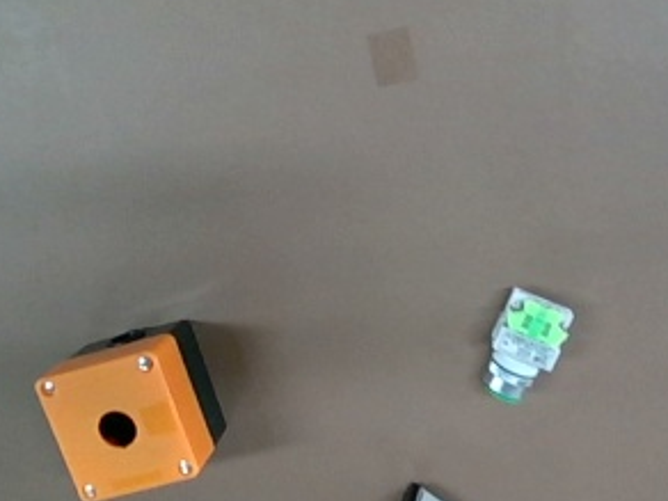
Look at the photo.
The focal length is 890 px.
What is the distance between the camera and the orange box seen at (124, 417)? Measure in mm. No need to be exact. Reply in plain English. I'd estimate 519 mm.
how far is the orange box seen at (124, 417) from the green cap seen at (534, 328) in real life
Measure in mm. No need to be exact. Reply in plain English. About 238 mm apart.
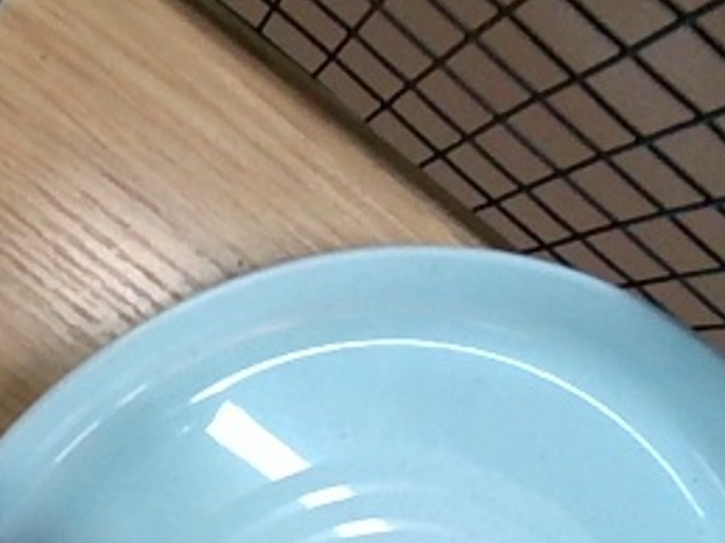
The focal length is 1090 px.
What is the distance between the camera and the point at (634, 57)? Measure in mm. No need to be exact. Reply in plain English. I'd estimate 140 mm.
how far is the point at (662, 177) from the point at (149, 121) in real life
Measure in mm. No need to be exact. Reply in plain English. About 86 mm apart.
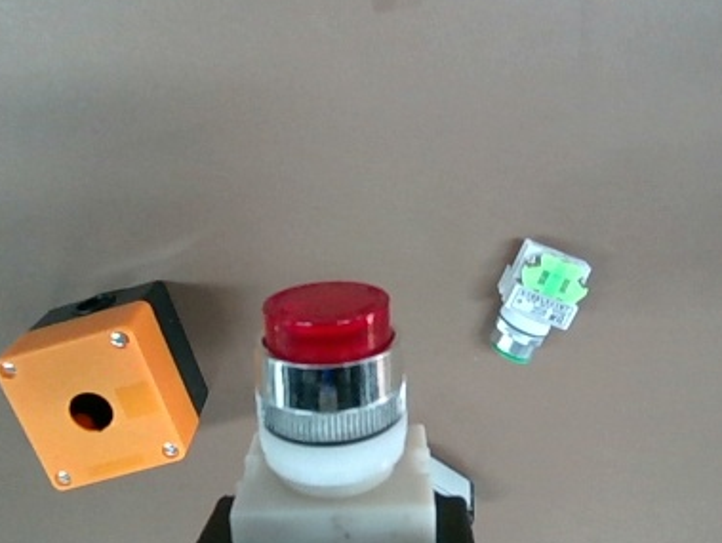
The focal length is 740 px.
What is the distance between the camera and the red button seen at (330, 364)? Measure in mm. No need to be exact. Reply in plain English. I'd estimate 126 mm.
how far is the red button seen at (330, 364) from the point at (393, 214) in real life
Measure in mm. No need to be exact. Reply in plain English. About 277 mm apart.
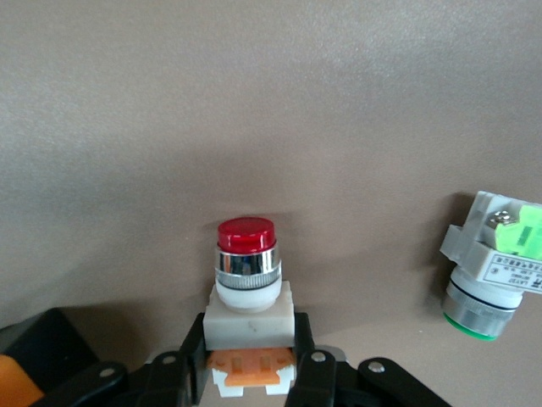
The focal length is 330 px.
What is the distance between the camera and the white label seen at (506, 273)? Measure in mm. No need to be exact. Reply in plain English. I'd estimate 132 mm.
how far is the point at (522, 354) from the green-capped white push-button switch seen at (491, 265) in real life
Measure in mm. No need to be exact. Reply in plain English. About 92 mm apart.
